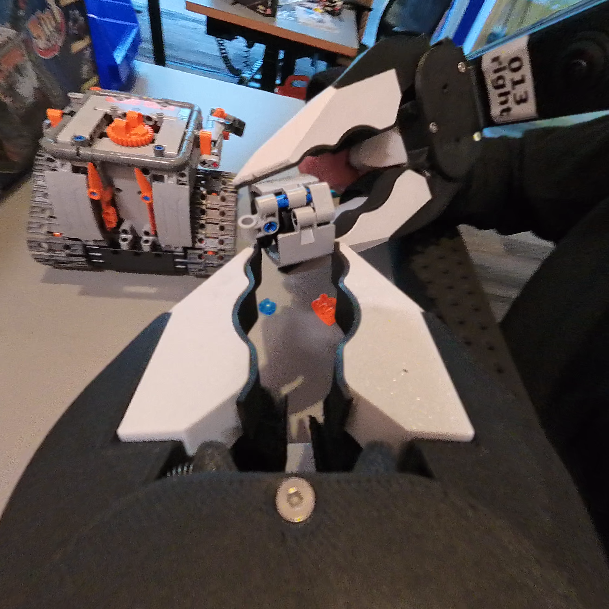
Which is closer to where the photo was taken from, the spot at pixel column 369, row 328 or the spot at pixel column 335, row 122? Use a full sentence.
Of the spot at pixel column 369, row 328 and the spot at pixel column 335, row 122, nearest the camera position is the spot at pixel column 369, row 328.

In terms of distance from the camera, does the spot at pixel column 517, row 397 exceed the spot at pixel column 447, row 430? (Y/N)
Y.

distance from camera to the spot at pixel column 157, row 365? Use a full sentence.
Seen from the camera, the spot at pixel column 157, row 365 lies at a depth of 7.7 cm.

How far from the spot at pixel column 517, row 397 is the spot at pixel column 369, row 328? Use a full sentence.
In the real scene, the spot at pixel column 369, row 328 and the spot at pixel column 517, row 397 are separated by 24.3 cm, point to point.

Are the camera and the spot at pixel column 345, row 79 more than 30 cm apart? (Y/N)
N.

